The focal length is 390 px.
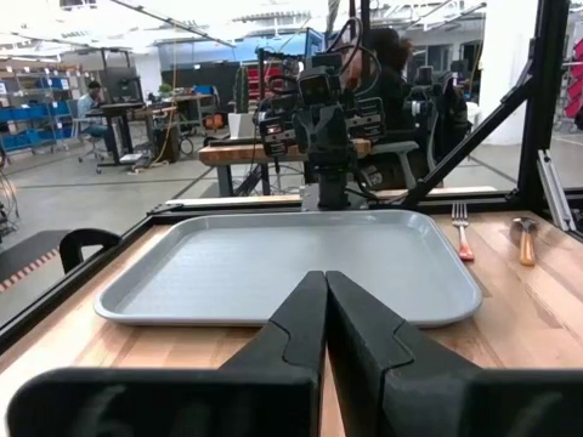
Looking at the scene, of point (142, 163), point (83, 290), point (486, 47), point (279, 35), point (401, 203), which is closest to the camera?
point (83, 290)

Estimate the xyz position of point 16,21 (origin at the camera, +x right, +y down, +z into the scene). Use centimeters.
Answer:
(-344.3, -247.1, 489.0)

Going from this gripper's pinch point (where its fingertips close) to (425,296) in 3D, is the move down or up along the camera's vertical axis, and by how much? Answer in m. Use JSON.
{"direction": "down", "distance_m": 0.073}

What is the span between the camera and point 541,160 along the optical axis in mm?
685

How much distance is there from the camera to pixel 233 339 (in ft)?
1.366

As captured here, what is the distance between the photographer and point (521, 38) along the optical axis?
12.840 ft

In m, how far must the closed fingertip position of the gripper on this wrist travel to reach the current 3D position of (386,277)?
0.430

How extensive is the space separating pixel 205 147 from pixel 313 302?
188.7cm

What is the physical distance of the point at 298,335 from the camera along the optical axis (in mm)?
68

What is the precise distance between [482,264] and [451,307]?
141 mm

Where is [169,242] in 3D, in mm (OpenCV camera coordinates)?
(-208, 40, 670)

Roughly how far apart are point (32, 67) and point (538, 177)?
6106 mm

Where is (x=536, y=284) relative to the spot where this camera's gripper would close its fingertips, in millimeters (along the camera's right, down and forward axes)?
(289, 61, 367)

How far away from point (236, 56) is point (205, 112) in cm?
88.6

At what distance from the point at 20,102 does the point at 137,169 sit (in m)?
1.660

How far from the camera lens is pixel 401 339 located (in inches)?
2.64

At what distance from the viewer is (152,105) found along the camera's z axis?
5.524 meters

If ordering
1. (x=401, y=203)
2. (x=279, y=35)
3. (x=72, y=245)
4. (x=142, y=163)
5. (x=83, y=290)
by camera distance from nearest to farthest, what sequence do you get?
(x=83, y=290) → (x=72, y=245) → (x=401, y=203) → (x=279, y=35) → (x=142, y=163)

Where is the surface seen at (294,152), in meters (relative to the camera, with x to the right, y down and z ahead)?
(0.005, -0.107, 0.638)

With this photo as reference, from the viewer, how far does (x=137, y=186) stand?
471.5 centimetres

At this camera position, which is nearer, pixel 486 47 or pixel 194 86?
pixel 486 47

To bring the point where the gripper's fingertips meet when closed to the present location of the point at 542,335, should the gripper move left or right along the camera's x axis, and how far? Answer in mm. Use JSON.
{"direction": "right", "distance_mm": 239}

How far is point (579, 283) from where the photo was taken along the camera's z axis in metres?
0.472

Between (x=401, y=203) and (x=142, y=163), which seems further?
(x=142, y=163)

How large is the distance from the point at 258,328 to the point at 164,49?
18.845 ft

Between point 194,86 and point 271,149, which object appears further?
point 194,86

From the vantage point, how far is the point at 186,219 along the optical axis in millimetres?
791
